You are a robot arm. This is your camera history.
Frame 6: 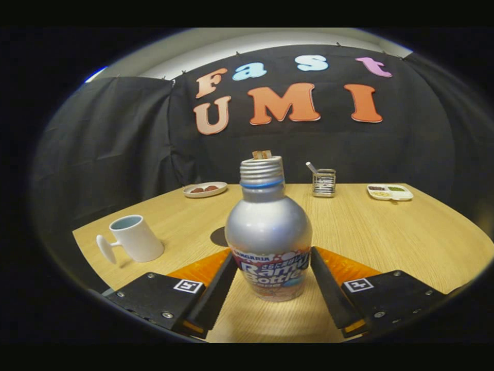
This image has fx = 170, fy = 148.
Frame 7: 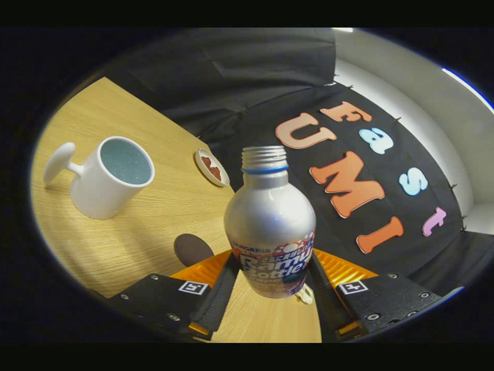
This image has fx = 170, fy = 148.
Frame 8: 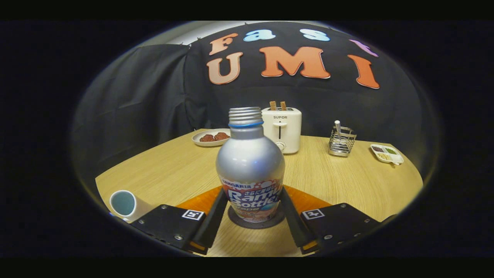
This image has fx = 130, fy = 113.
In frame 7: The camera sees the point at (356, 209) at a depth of 810 mm.
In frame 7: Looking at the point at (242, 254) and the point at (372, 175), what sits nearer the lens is the point at (242, 254).
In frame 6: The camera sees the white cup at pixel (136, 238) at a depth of 232 mm.
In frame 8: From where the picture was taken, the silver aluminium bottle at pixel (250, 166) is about 90 mm away.
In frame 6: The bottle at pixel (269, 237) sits 106 mm from the camera.
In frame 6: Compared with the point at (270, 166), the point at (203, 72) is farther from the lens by 913 mm.
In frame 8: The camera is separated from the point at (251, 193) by 98 mm.
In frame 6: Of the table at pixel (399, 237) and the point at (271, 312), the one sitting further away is the table at pixel (399, 237).
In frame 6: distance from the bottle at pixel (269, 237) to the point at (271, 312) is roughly 119 mm
